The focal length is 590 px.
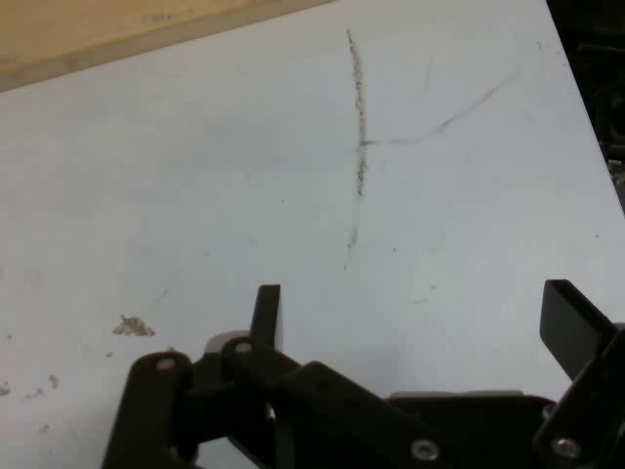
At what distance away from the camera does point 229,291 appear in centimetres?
30.7

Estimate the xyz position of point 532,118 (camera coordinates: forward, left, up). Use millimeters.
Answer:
(332, -122, 64)

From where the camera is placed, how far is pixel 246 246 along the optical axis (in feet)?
1.02

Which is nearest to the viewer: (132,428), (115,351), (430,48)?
(132,428)

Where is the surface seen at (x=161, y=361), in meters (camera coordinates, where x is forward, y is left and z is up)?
(0.131, 0.034, -0.028)

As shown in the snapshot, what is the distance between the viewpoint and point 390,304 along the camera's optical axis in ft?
1.01

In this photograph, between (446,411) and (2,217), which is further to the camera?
(2,217)

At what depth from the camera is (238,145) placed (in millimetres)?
326

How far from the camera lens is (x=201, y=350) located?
11.78 inches

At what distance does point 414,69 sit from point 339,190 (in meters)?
0.08

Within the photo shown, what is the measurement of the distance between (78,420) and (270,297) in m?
0.17

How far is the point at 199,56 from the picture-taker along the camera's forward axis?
1.108 ft

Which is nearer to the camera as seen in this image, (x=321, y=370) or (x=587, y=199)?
(x=321, y=370)

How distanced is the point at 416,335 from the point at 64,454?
0.596 feet

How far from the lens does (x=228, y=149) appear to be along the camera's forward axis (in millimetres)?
325

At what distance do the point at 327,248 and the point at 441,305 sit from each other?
0.217 feet

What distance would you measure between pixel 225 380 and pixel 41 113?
254 millimetres

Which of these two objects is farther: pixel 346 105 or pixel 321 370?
pixel 346 105

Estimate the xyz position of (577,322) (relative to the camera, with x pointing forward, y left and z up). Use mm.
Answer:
(155, -69, -23)

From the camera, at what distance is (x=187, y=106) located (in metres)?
0.33

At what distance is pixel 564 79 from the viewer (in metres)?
0.34

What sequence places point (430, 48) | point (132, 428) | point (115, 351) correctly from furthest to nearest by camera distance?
point (430, 48) > point (115, 351) > point (132, 428)

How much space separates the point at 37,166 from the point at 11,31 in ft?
0.26
